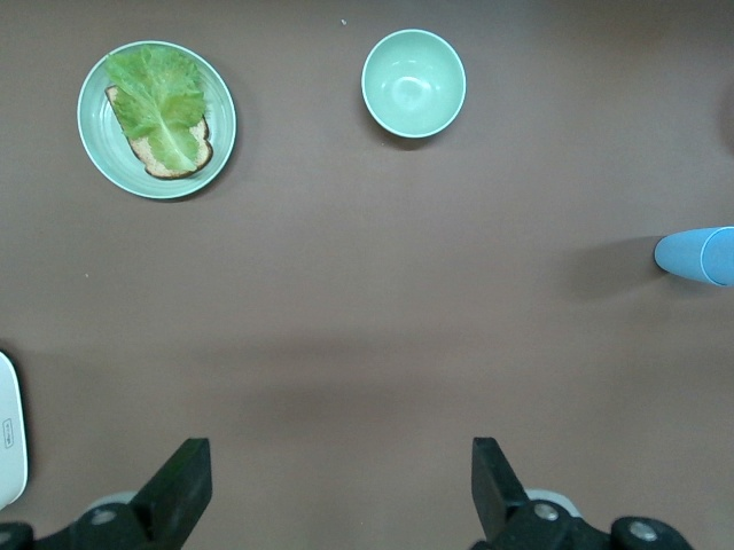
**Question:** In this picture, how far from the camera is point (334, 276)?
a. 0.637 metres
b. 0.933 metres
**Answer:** a

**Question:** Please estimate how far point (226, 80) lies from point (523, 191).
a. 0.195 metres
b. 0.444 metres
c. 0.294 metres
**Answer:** b

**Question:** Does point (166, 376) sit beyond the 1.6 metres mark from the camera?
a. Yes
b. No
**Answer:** b

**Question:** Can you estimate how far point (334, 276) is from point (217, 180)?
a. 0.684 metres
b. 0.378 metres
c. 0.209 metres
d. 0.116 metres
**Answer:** c

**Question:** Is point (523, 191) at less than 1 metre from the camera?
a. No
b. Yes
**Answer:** b

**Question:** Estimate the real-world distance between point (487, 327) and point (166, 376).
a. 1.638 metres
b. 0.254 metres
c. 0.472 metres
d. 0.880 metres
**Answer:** c

